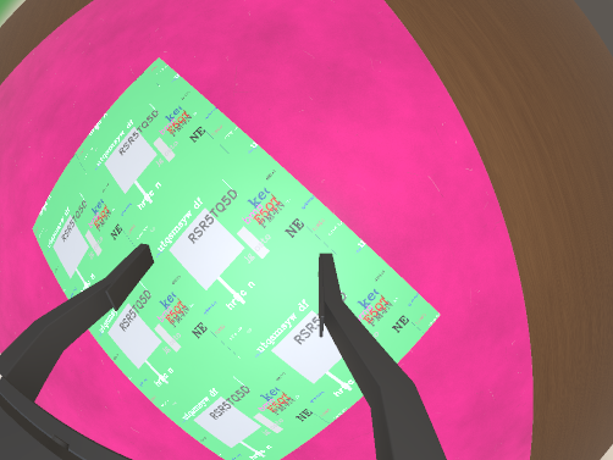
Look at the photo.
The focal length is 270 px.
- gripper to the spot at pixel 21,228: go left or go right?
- Left
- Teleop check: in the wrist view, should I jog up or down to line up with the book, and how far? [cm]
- Down: 1.3 cm
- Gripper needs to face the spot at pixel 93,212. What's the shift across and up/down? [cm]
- Left: 9.7 cm, up: 1.5 cm
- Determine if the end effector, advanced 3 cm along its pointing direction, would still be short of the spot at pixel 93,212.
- No
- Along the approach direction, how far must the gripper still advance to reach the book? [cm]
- Approximately 0.5 cm
